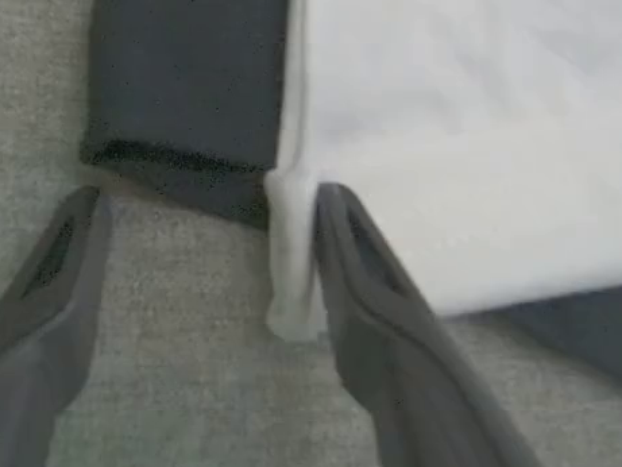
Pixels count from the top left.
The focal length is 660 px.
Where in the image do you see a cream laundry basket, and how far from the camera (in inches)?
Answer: This photo doesn't show any cream laundry basket.
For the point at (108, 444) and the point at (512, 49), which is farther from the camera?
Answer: the point at (512, 49)
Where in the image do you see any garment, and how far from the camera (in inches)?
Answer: (605, 8), 6.5 inches
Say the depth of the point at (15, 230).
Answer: 3.7 inches
